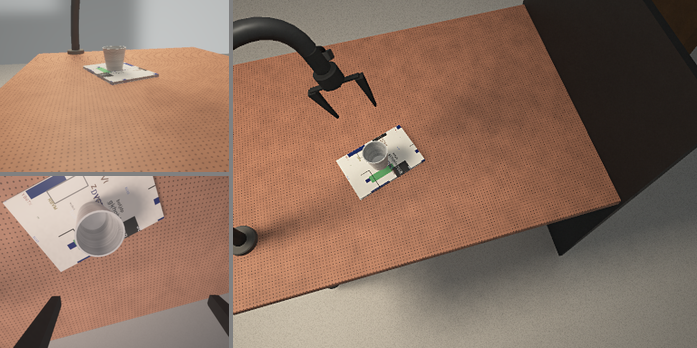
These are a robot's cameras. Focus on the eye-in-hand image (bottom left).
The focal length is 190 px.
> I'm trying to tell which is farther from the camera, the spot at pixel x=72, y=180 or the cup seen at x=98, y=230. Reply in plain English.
I'd go with the cup seen at x=98, y=230.
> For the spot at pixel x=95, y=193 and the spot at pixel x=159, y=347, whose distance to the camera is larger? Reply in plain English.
Probably the spot at pixel x=159, y=347.
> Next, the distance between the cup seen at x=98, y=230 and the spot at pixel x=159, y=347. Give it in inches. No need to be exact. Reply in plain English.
Around 96in, point to point.
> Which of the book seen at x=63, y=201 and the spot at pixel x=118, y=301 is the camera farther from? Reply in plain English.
That would be the spot at pixel x=118, y=301.
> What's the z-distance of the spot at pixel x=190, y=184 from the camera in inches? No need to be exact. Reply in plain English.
Somewhere near 15in.
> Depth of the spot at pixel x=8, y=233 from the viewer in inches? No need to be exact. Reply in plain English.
14in or so.
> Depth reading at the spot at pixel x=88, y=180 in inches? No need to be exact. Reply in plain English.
It's about 13in away.
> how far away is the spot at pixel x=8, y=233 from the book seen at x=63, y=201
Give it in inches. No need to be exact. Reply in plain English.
approx 5in
